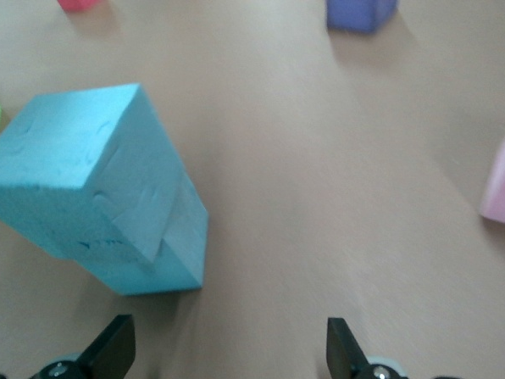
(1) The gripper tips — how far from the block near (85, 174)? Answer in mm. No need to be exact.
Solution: About 98 mm.
